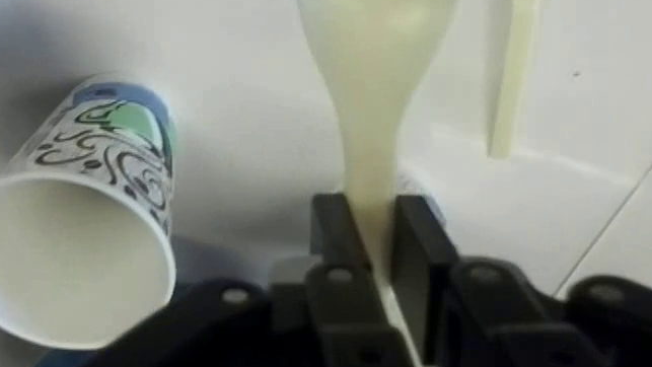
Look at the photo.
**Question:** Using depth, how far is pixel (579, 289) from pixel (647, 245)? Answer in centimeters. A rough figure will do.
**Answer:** 33

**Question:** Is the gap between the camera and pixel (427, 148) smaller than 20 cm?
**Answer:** No.

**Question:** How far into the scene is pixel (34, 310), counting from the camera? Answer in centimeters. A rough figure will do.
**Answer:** 31

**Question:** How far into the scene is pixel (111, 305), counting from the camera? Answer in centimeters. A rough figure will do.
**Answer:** 31

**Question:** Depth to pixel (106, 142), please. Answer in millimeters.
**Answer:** 295

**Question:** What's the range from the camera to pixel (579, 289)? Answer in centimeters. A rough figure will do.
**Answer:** 13

